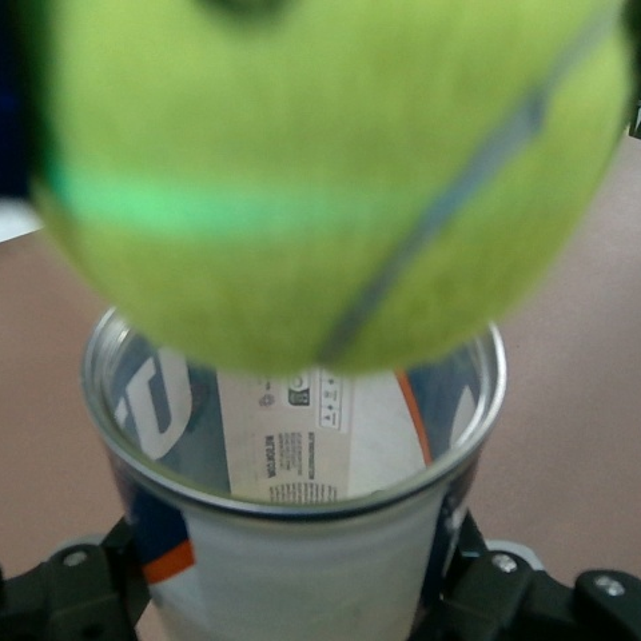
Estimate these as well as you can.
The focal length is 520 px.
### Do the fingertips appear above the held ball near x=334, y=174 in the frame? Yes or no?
No.

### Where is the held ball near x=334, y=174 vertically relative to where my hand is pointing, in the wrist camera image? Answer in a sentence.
The up/down move of the end effector in its own frame that lines it up with the held ball near x=334, y=174 is 9.0cm up.

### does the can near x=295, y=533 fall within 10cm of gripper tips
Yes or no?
yes

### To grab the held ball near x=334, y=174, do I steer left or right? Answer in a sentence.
With the gripper as reference, the held ball near x=334, y=174 sits to the right.

